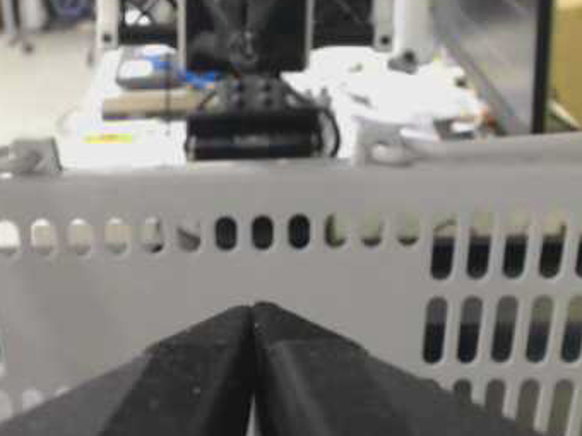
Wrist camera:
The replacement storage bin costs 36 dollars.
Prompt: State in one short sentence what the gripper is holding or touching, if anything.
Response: The gripper doesn't appear to be holding anything.

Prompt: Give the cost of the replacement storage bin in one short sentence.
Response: The replacement storage bin costs 36 dollars.

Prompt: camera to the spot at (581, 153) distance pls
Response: About 40.6 cm from the camera.

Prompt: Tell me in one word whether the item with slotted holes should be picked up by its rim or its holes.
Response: Rim

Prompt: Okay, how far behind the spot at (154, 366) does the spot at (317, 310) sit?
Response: My estimate is 30.9 cm.

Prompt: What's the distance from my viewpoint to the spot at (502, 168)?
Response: Looks like 40.7 cm.

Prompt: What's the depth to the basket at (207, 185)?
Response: Depth: 40.6 cm.

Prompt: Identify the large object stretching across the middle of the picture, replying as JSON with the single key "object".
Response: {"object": "light grey plastic basket"}

